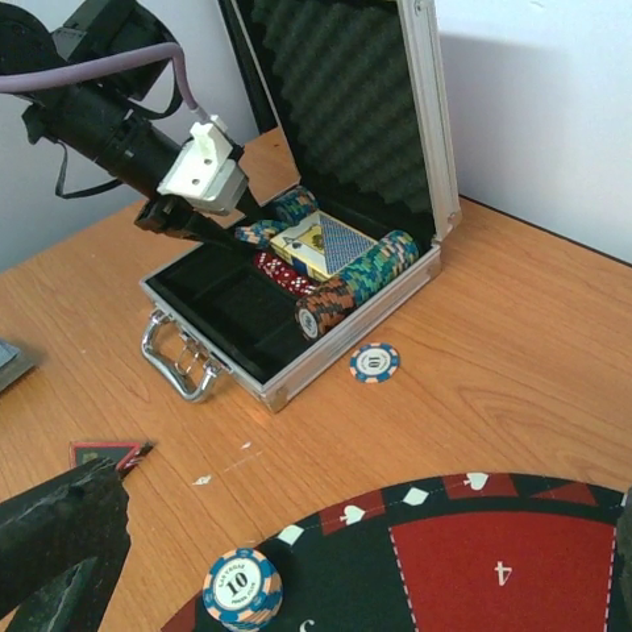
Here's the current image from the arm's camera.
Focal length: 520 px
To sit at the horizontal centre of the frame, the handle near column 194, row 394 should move right.
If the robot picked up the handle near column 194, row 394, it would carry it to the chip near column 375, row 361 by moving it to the right in the frame.
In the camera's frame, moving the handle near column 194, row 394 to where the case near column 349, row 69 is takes 5in to the right, 10in up and 1in back.
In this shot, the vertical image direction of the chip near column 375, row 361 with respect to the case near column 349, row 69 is down.
